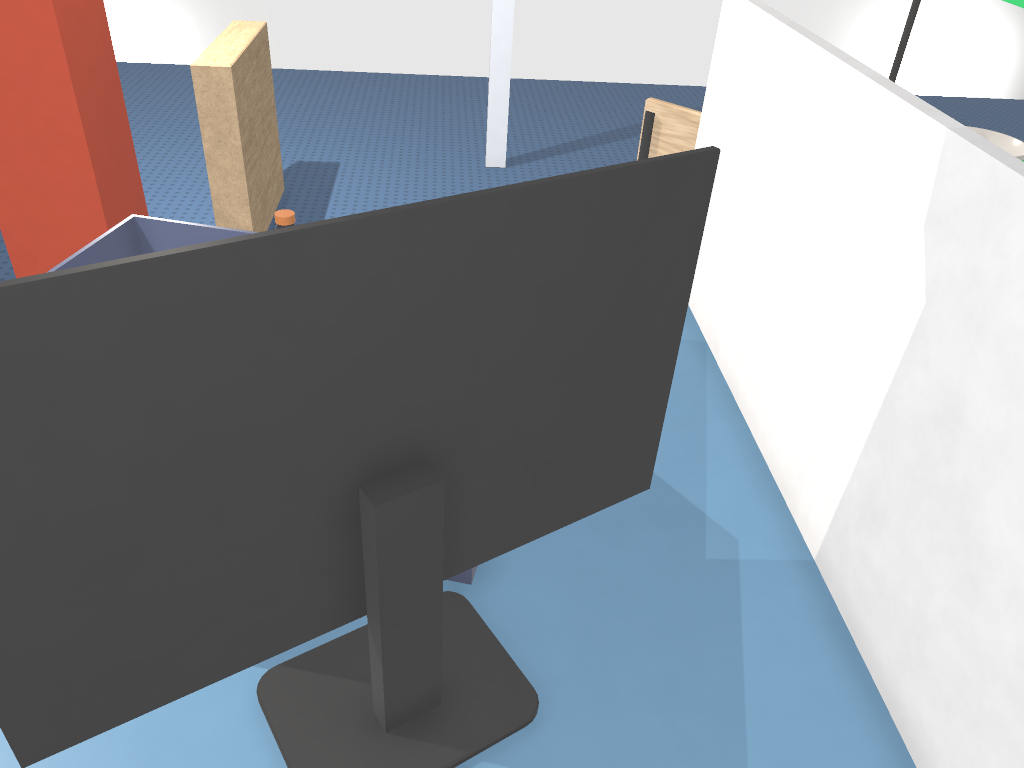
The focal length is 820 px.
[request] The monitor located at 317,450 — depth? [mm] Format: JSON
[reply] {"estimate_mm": 538}
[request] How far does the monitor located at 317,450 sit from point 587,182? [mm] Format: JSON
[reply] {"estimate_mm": 254}
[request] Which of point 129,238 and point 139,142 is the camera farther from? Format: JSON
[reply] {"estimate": "point 139,142"}
